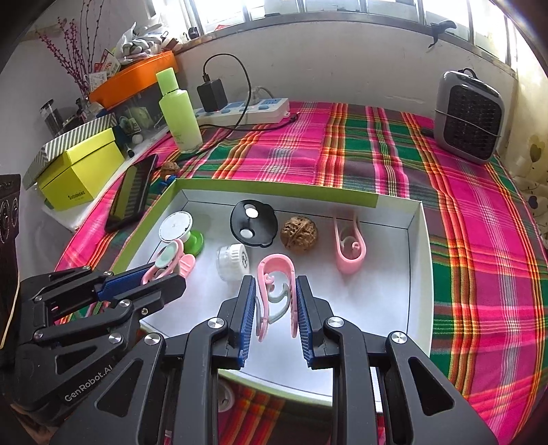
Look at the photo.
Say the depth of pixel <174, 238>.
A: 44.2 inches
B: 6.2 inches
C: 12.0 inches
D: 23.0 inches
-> B
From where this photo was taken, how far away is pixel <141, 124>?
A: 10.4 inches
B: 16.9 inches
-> B
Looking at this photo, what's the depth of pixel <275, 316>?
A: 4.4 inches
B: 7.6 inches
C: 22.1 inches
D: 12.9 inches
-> A
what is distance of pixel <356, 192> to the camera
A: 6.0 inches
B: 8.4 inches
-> A
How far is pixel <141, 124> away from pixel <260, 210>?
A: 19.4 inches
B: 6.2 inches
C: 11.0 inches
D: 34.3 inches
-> A
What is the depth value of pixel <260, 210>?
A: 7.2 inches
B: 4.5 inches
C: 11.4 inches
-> A
